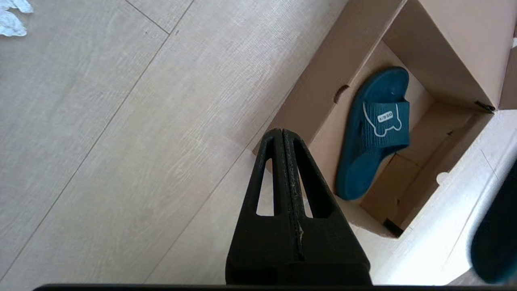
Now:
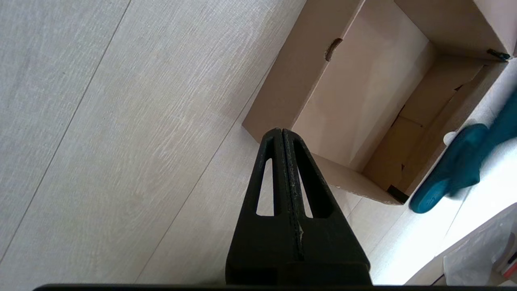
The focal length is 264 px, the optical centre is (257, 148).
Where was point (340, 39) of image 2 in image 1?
[347, 86]
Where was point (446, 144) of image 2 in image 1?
[438, 183]
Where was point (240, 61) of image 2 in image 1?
[256, 94]
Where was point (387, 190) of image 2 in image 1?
[383, 223]
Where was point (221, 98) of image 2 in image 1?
[236, 125]
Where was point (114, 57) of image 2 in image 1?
[147, 82]
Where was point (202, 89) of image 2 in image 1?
[220, 116]
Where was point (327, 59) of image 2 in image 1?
[335, 101]
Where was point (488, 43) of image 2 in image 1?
[476, 96]
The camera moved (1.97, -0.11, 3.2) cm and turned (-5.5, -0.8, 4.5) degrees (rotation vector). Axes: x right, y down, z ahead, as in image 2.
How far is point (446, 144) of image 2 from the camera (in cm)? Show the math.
In image 1: (438, 183)
Lens distortion: small
Without the rotation = (438, 183) rotated by (5.5, 0.8, -4.5) degrees = (444, 143)
Parallax in x = 444 − 446 = -2 px, too small to triangulate
Estimated depth ≈ 45.3 cm
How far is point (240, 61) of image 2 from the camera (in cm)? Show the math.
In image 1: (256, 94)
Lens distortion: small
Without the rotation = (256, 94) rotated by (5.5, 0.8, -4.5) degrees = (254, 67)
Parallax in x = 254 − 240 = 14 px
Pixels from centre = 254 − 257 = -3 px
Depth = (focal length × move right − pixels from centre × move ahead) ÷ parallax = (264 × 1.97 − (-3) × 3.2) ÷ 14 = (520.08 − (-9.6)) ÷ 14 = 529.68 ÷ 14 = 37.8 cm
